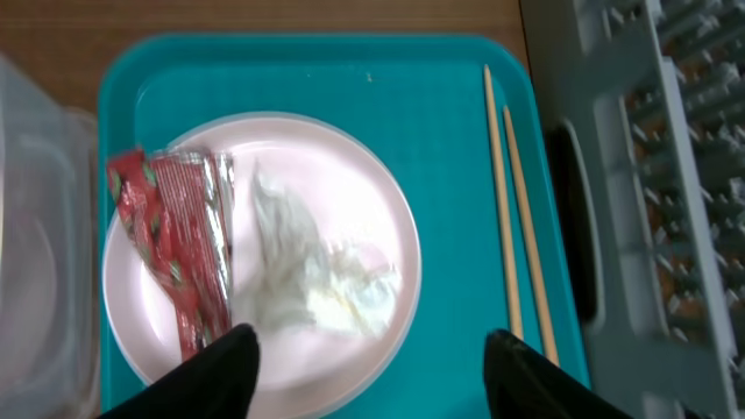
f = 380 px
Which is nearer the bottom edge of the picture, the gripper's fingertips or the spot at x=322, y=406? The spot at x=322, y=406.
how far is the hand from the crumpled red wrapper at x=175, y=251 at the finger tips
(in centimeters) ~15.3 cm.
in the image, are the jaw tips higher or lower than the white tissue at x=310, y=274 Lower.
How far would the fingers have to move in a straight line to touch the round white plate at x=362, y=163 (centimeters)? ~16.8 cm.
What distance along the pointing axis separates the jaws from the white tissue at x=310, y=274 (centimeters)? ~13.4 cm.
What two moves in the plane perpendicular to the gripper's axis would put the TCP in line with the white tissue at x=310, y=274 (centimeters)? 4.1 cm to the left / 7.4 cm down.
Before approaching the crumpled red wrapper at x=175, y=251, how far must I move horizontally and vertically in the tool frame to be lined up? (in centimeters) 10.7 cm to the left / 3.8 cm down.
